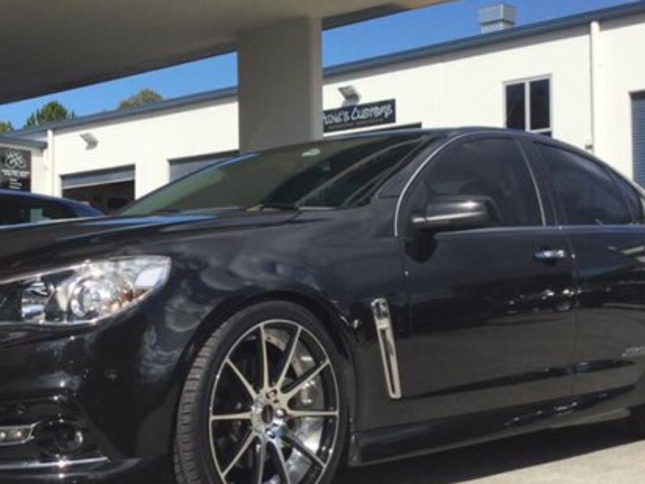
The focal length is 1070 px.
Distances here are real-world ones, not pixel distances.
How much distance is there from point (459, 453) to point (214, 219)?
6.90 feet

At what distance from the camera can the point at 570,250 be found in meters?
5.01

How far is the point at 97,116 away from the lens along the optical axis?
31.1 meters

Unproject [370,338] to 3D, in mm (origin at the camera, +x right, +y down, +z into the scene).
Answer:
(178, 356, 3977)

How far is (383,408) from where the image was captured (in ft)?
13.2

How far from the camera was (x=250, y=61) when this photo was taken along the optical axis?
11.2 metres

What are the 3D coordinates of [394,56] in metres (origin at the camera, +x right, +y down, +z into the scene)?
(1.60, -4.14, 24.04)

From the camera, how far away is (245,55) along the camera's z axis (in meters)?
11.3

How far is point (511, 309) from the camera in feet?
14.9

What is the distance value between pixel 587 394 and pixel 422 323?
129cm

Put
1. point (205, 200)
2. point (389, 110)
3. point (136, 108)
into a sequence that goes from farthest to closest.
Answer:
point (136, 108), point (389, 110), point (205, 200)

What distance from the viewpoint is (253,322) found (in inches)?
142

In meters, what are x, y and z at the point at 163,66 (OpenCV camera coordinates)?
(-1.92, -2.12, 12.78)

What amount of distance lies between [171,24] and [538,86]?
12393 millimetres

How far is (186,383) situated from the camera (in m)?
3.45

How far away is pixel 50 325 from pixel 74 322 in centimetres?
7

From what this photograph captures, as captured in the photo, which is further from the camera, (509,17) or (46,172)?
(46,172)

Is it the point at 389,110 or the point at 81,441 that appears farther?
the point at 389,110

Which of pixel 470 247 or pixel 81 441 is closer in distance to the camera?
pixel 81 441

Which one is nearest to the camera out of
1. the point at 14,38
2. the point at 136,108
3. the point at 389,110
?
the point at 14,38

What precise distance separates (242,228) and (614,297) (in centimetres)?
220

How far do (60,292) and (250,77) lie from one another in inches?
316

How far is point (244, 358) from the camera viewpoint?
366 centimetres
